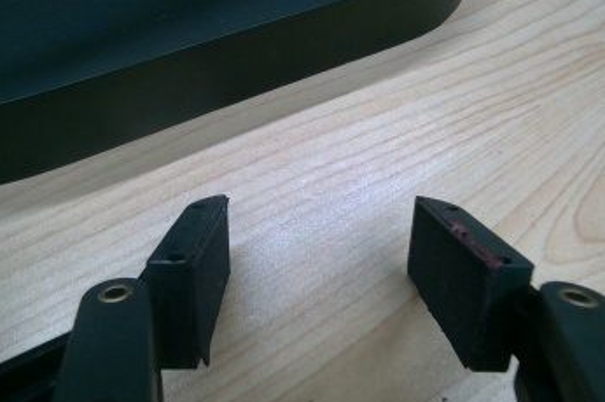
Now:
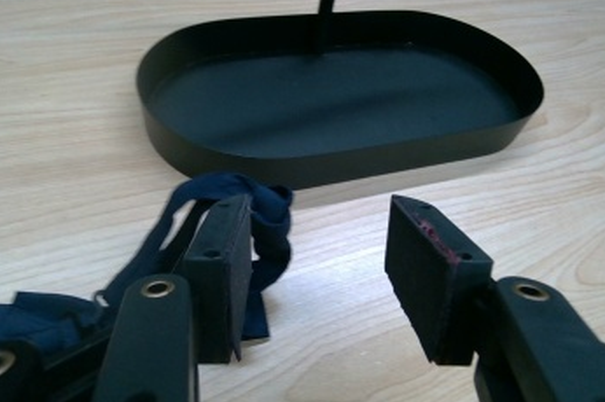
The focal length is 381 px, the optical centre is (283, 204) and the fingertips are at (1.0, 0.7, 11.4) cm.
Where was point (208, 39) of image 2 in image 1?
out of view
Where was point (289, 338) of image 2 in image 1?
out of view
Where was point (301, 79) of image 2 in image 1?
out of view
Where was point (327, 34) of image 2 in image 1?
out of view
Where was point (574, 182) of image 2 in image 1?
[558, 59]
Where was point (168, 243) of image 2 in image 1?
out of view
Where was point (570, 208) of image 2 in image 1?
[556, 104]
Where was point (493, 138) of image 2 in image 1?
[424, 11]
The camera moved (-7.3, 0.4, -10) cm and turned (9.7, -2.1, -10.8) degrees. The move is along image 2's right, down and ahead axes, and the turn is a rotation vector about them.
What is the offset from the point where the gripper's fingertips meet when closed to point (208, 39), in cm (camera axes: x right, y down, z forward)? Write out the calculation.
Match in image 1: out of view, so can't triangulate
Depth: about 28.8 cm
Right of the camera = (x - centre x) * depth / focal length = (208 - 283) * 28.8 / 381 = -5.7 cm
Down from the camera = (y - centre y) * depth / focal length = (39 - 204) * 28.8 / 381 = -12.5 cm
Offset = (right, down, depth) - fingertips = (-5.7, -12.5, 28.8) - (1.0, 0.7, 11.4) = (-6.7, -13.2, 17.4) cm
Would closing now pinch that exact spot? no
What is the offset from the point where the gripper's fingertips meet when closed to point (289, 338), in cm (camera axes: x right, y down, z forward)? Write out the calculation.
Match in image 1: out of view, so can't triangulate
Depth: about 17.1 cm
Right of the camera = (x - centre x) * depth / focal length = (289 - 283) * 17.1 / 381 = 0.3 cm
Down from the camera = (y - centre y) * depth / focal length = (338 - 204) * 17.1 / 381 = 6.0 cm
Offset = (right, down, depth) - fingertips = (0.3, 6.0, 17.1) - (1.0, 0.7, 11.4) = (-0.7, 5.3, 5.7) cm
Would closing now pinch that exact spot? no
